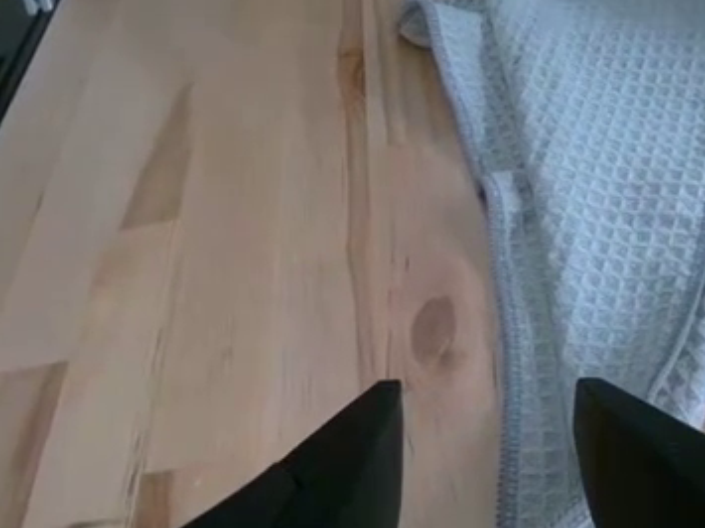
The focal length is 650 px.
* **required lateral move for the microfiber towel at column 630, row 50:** Right.
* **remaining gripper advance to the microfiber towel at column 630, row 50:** 0.21m.
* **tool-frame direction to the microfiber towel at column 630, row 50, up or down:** Up.
